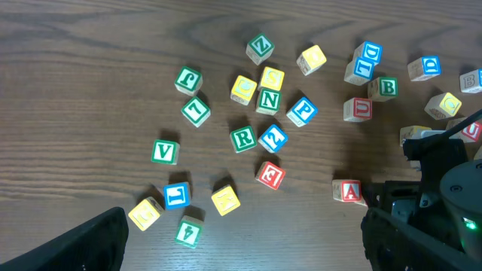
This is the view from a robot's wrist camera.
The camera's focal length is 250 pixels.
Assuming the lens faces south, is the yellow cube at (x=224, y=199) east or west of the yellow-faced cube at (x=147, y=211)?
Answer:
West.
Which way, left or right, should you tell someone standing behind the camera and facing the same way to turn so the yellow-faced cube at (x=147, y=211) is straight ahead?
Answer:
Left.
